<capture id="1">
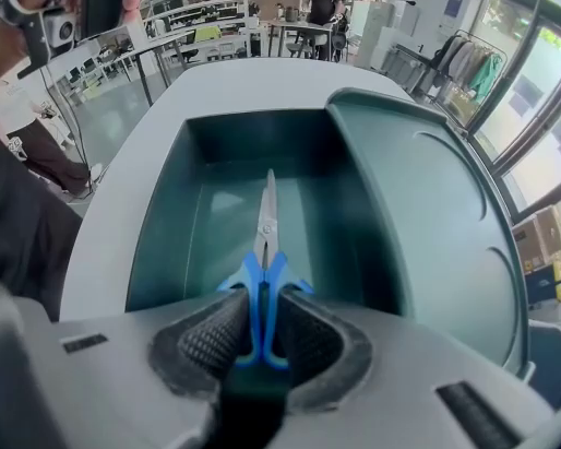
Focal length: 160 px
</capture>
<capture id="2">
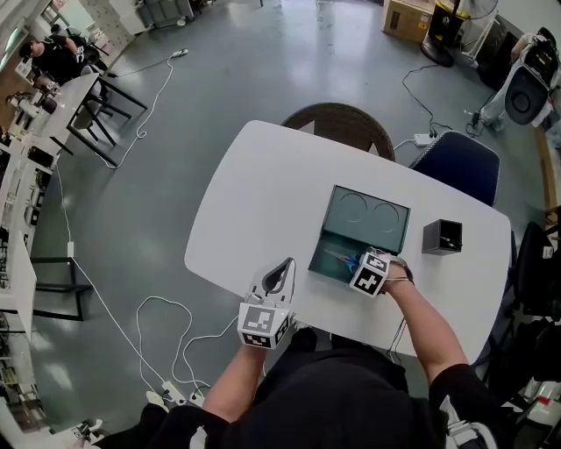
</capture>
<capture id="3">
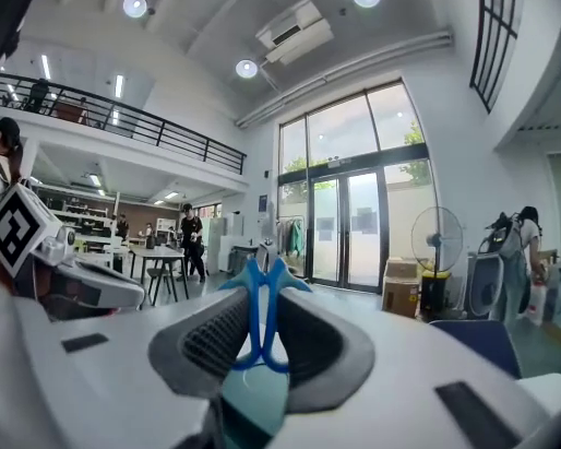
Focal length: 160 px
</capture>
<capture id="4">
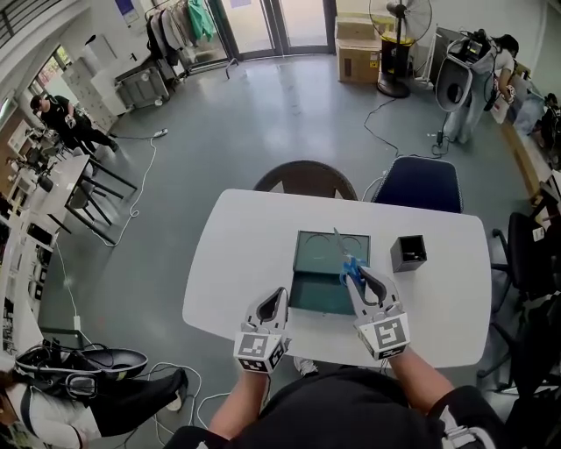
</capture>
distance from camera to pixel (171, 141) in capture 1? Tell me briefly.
Roughly 179mm from the viewpoint.
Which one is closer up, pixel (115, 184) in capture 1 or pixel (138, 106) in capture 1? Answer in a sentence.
Pixel (115, 184) in capture 1 is the nearer one.
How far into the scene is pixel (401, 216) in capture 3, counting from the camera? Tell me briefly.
Roughly 2767mm.
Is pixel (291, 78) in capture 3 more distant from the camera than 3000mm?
yes
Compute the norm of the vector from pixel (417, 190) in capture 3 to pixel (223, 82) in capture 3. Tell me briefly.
Around 6103mm, point to point.
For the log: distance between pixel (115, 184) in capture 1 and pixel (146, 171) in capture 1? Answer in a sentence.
It's about 49mm.
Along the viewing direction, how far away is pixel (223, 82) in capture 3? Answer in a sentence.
The camera is 4061mm from pixel (223, 82) in capture 3.
